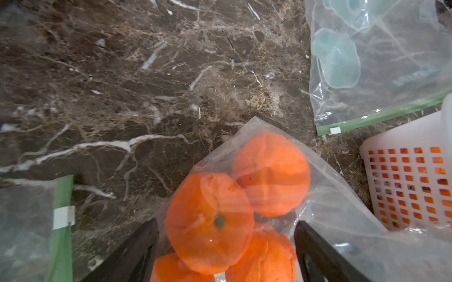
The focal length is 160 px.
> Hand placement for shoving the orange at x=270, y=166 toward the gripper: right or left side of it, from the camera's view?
Right.
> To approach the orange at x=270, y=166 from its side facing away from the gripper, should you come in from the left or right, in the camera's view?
Right.
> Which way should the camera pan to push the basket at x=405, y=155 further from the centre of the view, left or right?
Left.
